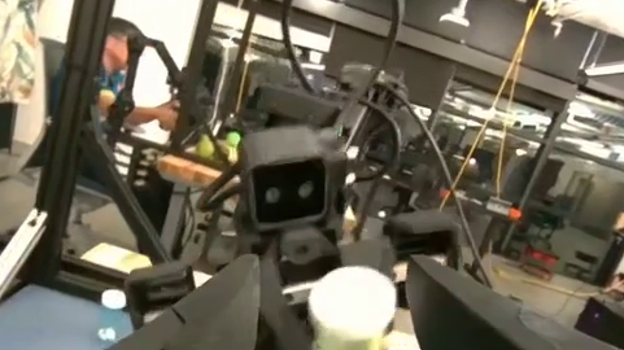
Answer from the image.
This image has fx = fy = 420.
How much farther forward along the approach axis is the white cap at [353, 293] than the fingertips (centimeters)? Looks like 2.8 cm.
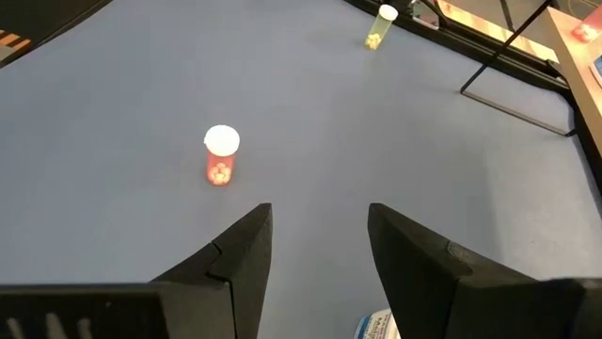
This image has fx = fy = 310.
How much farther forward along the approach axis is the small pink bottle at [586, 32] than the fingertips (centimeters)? Looks like 26.6 cm.
